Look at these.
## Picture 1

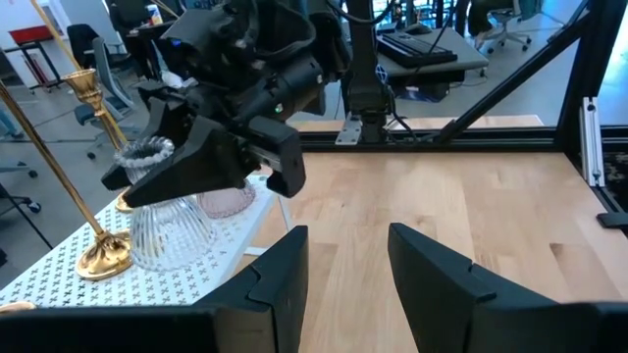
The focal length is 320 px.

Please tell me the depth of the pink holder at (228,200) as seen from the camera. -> In camera coordinates, the pink holder at (228,200) has a depth of 13.3 inches.
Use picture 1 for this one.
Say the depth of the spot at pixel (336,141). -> Seen from the camera, the spot at pixel (336,141) lies at a depth of 28.6 inches.
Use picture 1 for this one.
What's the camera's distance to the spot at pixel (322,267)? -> The camera is separated from the spot at pixel (322,267) by 17.6 inches.
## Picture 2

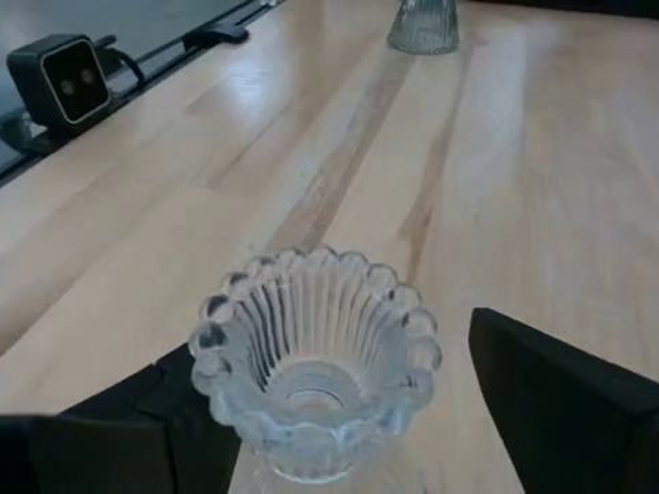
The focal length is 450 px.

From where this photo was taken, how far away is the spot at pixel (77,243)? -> In this image, the depth of the spot at pixel (77,243) is roughly 8.4 inches.
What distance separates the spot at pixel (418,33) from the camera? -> From the look of it, the spot at pixel (418,33) is 16.1 inches from the camera.
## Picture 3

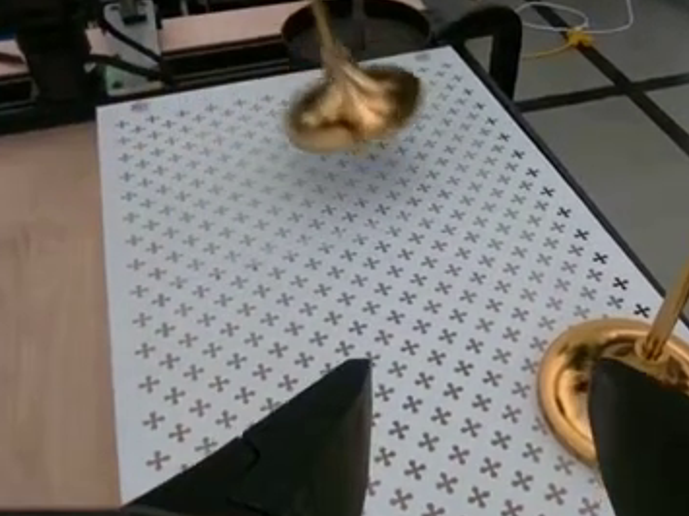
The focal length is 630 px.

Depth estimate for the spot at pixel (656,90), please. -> From the lens, the spot at pixel (656,90) is about 82.6 inches away.
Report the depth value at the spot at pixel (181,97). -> The photo places the spot at pixel (181,97) at a depth of 14.7 inches.
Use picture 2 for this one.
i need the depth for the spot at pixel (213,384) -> The spot at pixel (213,384) sits 2.8 inches from the camera.
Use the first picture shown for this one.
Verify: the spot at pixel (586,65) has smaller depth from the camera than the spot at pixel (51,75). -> Yes
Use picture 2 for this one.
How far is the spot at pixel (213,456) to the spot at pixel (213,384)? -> The straight-line distance between the spot at pixel (213,456) and the spot at pixel (213,384) is 0.6 inches.
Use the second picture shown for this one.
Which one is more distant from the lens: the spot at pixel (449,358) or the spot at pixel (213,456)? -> Of the spot at pixel (449,358) and the spot at pixel (213,456), the one with the larger depth is the spot at pixel (449,358).
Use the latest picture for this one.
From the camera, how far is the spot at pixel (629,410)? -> The range from the camera to the spot at pixel (629,410) is 3.3 inches.
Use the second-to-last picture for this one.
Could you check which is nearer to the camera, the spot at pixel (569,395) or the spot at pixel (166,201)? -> Of the spot at pixel (569,395) and the spot at pixel (166,201), the camera is closer to the spot at pixel (569,395).
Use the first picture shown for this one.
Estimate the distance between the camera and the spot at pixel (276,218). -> The distance between the lens and the spot at pixel (276,218) is 21.8 inches.
